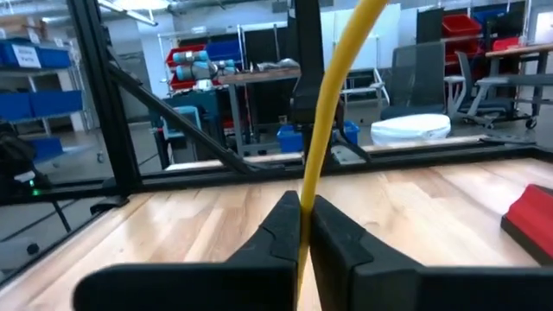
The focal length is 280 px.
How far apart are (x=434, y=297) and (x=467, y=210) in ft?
1.208

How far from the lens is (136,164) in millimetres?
531

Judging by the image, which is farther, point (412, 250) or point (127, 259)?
point (127, 259)

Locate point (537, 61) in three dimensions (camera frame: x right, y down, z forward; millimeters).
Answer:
(2901, -1068, 3111)

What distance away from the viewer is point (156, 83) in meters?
4.440

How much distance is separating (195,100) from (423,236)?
221.9cm

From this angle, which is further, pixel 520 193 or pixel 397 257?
pixel 520 193

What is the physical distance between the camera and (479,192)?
377mm

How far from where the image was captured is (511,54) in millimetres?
3096

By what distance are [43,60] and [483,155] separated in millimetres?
3714

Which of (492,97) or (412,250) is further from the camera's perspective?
(492,97)

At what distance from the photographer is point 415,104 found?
2708 millimetres

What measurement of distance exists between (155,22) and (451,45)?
4.265 meters

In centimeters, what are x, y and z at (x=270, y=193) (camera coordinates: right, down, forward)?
(-1.2, 6.0, 45.7)

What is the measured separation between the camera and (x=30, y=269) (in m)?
0.319

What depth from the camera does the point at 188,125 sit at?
488mm

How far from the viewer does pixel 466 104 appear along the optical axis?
9.925 feet
